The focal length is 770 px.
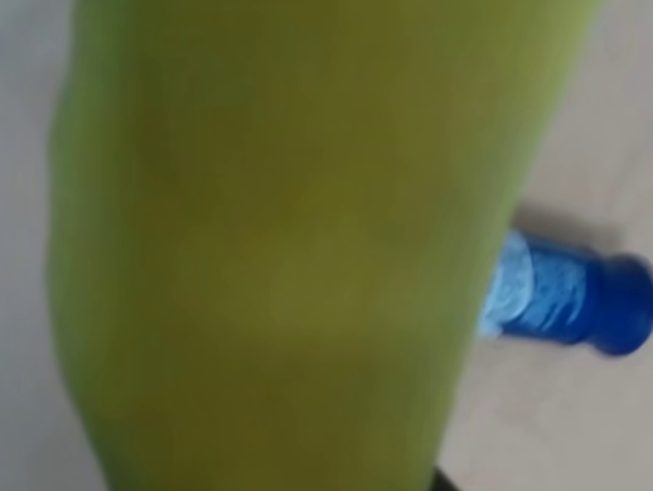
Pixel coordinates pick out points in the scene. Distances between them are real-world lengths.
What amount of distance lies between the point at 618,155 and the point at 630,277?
7.7 centimetres

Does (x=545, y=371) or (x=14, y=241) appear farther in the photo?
(x=545, y=371)

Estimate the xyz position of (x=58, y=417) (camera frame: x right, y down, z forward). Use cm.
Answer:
(-10.2, 6.5, 29.6)

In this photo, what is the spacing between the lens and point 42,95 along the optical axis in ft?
0.967

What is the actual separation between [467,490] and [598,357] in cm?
9.6

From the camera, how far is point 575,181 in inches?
15.20

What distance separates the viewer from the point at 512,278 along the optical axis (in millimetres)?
319

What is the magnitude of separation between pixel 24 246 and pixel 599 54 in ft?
0.937

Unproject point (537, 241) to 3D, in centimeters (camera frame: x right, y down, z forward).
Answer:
(9.2, -0.2, 33.7)

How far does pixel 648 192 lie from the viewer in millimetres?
404

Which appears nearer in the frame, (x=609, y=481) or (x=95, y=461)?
(x=95, y=461)

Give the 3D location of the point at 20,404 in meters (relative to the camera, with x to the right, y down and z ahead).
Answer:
(-0.114, 0.059, 0.291)

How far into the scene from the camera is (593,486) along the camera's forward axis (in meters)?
0.388

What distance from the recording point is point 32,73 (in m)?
0.294

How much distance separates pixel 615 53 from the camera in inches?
15.60

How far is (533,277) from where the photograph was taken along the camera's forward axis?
32.3cm

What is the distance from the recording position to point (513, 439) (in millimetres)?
371

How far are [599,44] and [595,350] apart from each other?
15.3 centimetres

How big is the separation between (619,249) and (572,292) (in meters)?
0.081

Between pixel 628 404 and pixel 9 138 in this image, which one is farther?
pixel 628 404

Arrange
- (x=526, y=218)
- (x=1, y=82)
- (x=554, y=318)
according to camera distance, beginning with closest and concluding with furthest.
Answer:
(x=1, y=82), (x=554, y=318), (x=526, y=218)

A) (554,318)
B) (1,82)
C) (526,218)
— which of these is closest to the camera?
(1,82)

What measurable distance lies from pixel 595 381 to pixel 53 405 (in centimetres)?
25.7
